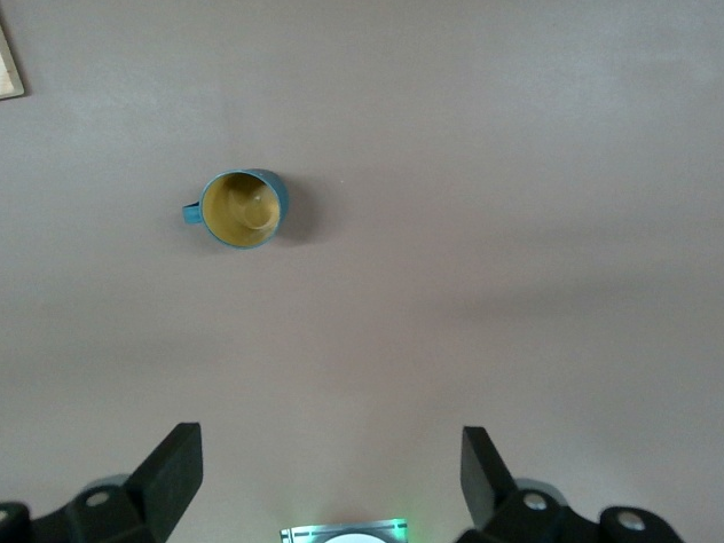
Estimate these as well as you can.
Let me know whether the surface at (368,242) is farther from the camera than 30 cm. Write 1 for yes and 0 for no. 1
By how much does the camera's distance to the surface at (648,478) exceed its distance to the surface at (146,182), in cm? 13.2
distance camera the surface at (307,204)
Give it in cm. 54.8
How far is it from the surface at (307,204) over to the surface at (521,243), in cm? 27.6
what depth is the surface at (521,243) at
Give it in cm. 56.4
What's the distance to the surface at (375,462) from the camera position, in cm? 65.3
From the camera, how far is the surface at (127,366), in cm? 60.3
